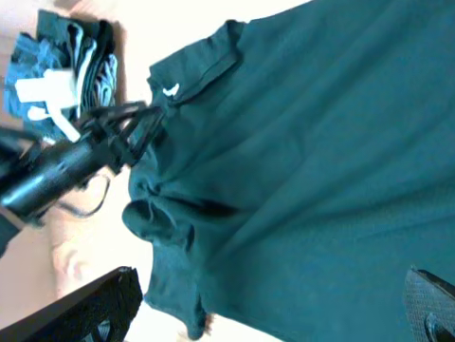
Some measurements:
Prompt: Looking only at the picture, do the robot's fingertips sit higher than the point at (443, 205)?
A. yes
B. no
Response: B

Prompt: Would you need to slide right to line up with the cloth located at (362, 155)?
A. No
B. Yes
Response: B

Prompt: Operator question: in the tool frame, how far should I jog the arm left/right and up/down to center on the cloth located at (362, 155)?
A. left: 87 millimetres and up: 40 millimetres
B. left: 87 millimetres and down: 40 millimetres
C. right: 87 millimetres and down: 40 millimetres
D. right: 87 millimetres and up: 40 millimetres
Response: C

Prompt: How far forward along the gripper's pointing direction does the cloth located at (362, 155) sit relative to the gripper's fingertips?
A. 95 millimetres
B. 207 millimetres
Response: B

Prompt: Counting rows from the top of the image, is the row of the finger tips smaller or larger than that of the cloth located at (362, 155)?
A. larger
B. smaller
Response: A

